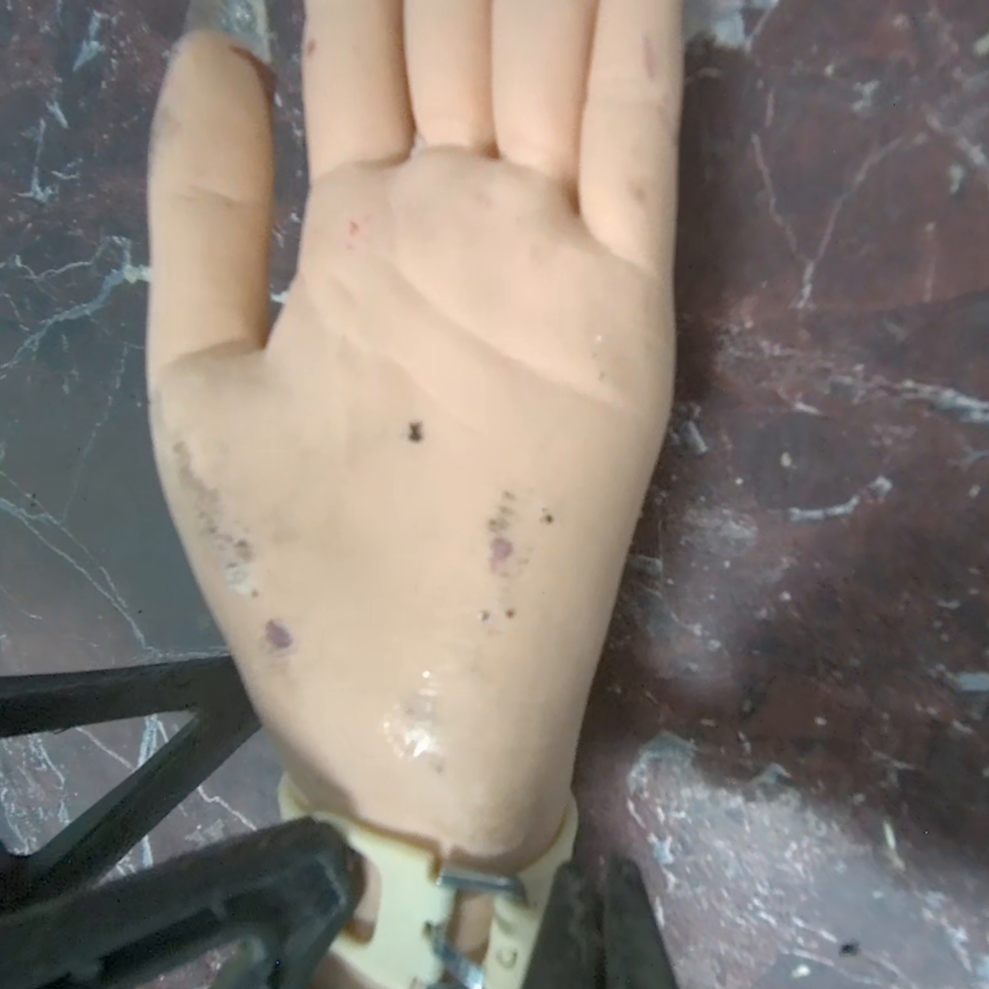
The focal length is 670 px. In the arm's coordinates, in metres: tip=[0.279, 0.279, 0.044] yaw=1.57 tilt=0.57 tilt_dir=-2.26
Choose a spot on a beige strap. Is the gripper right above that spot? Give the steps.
Beige strap: pixel (393, 959)
Where the gripper would land: (677, 784)
Offset right in the picture ≈ -0.029 m
Offset up in the picture ≈ -0.013 m
Picture right, in the arm's axes = (cos(yaw), sin(yaw)) = (cos(1.57), sin(1.57)) = (0.001, 1.000)
Picture up, in the arm's axes = (-sin(yaw), cos(yaw)) = (-1.000, 0.001)
Move = offset right · picture right + offset up · picture up = -0.029 · (0.001, 1.000) + (-0.013) · (-1.000, 0.001) = (0.013, -0.029) m
Target = tip + move = (0.279, 0.279) + (0.013, -0.029) = (0.292, 0.250) m
Length of the move = √(0.013² + (-0.029)²) = 0.032 m
Lined up (within 0.02 m)? 0.032 ≥ 0.02, so no
